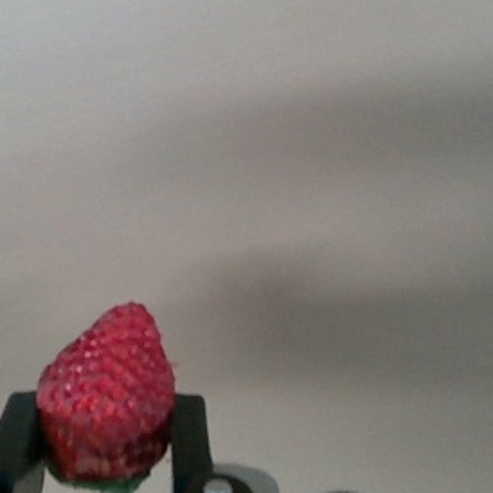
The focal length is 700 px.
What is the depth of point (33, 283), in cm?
24.5
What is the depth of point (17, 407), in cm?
15.0
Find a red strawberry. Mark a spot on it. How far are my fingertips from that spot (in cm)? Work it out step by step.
Where the fingertips would meet: at (109, 436), depth ≈ 16.4 cm
Red strawberry: at (105, 396), depth ≈ 14.1 cm
Forward = object depth − fingertip depth = 14.1 − 16.4 = -2.3 cm
Right of the fingertips ≈ 0.1 cm
Down from the fingertips ≈ -1.6 cm
Straight-line distance = √(forward² + right² + down²) = √((-2.3)² + 0.1² + (-1.6)²) = 2.8 cm
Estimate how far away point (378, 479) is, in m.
0.245
